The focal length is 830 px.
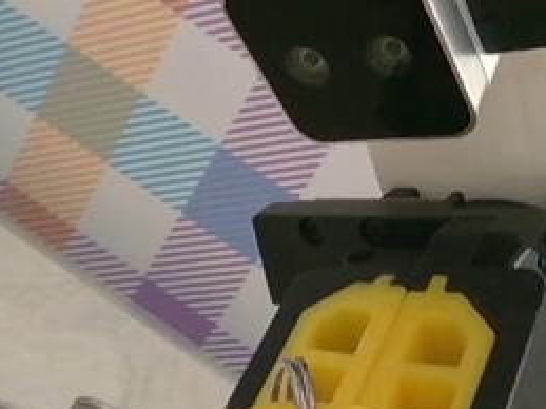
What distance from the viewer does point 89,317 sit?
76.6 centimetres

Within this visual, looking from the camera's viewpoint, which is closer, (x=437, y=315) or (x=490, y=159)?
(x=437, y=315)

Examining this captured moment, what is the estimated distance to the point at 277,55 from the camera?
165 millimetres

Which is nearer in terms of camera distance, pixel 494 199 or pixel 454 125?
pixel 454 125

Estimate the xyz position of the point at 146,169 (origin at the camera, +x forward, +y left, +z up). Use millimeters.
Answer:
(812, 122, 35)

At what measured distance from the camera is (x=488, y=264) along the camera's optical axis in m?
0.150

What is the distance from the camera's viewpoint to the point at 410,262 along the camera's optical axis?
16.6 centimetres

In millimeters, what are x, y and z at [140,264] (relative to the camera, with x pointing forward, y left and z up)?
(860, 135, -60)

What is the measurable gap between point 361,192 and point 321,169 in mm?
42

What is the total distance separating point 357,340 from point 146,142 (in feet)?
2.185

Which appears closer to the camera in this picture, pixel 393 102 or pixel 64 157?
pixel 393 102

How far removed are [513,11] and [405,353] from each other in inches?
2.50

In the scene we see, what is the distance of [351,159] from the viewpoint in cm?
73.9

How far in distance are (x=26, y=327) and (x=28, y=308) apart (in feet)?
0.074

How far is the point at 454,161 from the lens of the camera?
0.614 ft

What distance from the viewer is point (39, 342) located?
71.7 cm

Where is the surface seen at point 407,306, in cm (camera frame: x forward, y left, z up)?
(14.9, -2.4, -1.8)

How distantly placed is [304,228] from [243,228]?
2.017ft

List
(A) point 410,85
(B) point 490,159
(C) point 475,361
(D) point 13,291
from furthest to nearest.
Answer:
(D) point 13,291 → (B) point 490,159 → (A) point 410,85 → (C) point 475,361

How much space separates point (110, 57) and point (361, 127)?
0.639 metres

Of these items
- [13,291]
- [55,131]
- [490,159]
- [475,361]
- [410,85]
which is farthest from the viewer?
[55,131]

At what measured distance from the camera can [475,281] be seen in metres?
0.147

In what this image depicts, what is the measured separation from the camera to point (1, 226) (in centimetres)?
79.6
